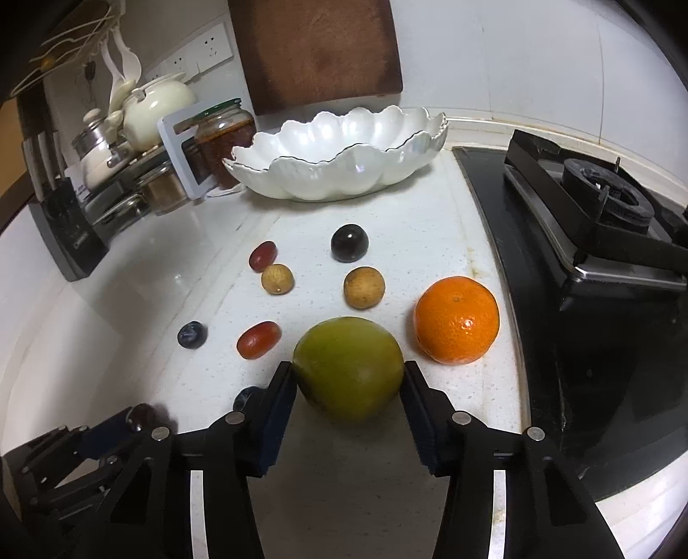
Input: Assuming grippers parked at each side edge of the image and the closer one picks things up, will the right gripper pick up the orange at (457,320)?
[a] no [b] yes
Output: [b]
Input: If the image is revealed gradually from the bottom up, which of the orange at (457,320) or the jar at (224,129) appears first?
[a] the jar [b] the orange
Output: [b]
Input: Claim one: the orange at (457,320) sits left of the dark plum at (349,243). Claim two: the orange at (457,320) sits right of the dark plum at (349,243). Which claim is true, the first claim or the second claim?
[a] the first claim [b] the second claim
Output: [b]
Input: Loading items starting from the right side of the image, is the dark plum at (349,243) loaded before or after the jar at (224,129)?
[a] before [b] after
Output: [a]
Input: Consider two claims. First: the dark plum at (349,243) is farther from the lens than the orange at (457,320). Second: the orange at (457,320) is farther from the lens than the dark plum at (349,243). Which one is correct, the first claim or the second claim?
[a] the second claim [b] the first claim
Output: [b]
Input: If I want to set a napkin beside the jar at (224,129) on the side away from the green apple at (349,368), which side of the jar at (224,129) is that in the image, right or left?
[a] right [b] left
Output: [b]
